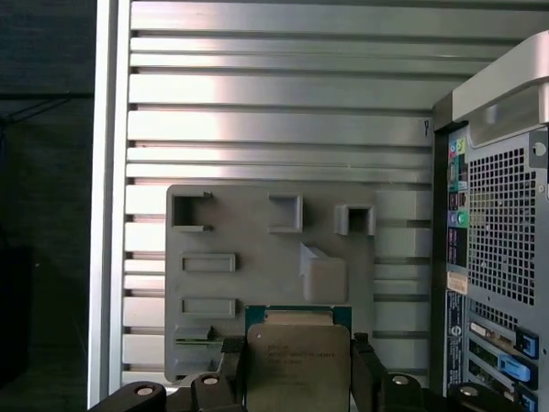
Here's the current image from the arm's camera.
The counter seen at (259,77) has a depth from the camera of 0.393 metres.
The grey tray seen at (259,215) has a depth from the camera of 0.382 metres.
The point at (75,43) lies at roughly 1.279 metres from the camera.
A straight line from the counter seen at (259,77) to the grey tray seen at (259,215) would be 0.148 metres long.
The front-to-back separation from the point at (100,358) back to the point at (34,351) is 0.837 metres.
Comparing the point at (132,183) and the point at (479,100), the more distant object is the point at (132,183).
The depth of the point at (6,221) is 1.245 metres.
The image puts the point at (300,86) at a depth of 0.392 metres.
